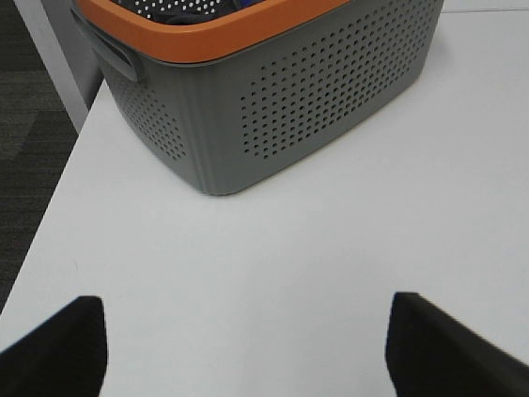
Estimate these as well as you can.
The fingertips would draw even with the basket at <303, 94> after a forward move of 0.33 meters.
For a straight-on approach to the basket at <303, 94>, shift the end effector 0.06 meters right and 0.02 meters up.
